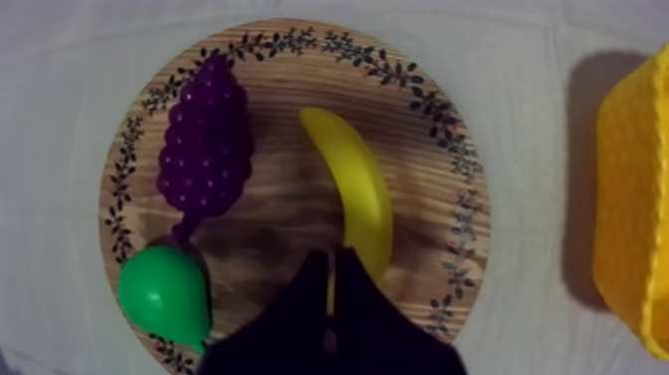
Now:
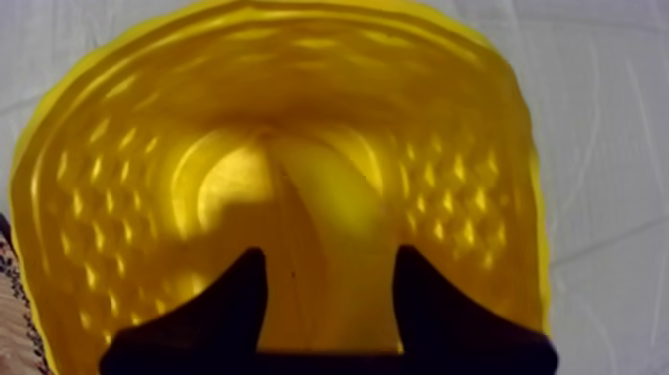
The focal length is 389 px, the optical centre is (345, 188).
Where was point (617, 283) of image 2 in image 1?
out of view
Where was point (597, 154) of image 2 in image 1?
out of view
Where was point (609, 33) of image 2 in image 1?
out of view
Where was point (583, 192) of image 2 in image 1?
out of view
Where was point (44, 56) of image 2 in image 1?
out of view
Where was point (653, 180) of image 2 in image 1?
out of view
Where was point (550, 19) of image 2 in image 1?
out of view
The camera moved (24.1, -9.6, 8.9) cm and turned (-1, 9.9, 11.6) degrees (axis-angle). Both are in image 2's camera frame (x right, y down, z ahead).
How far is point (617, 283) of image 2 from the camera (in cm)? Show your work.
Same point in image 1: out of view, so can't triangulate
Estimated depth ≈ 25.2 cm
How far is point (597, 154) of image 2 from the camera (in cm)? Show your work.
Same point in image 1: out of view, so can't triangulate
Estimated depth ≈ 24.7 cm
